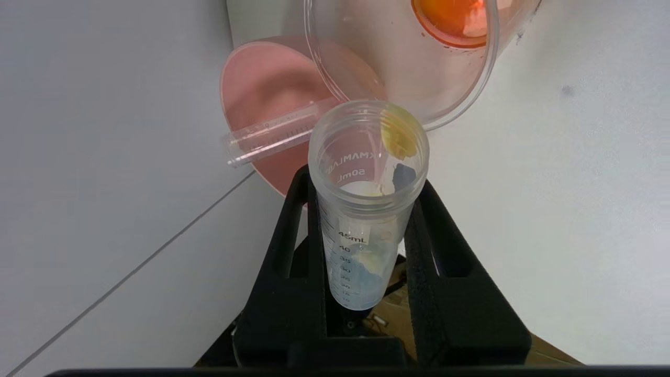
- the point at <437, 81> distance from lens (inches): 9.5
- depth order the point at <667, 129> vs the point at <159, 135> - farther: point at <159, 135>
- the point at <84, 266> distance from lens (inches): 12.5
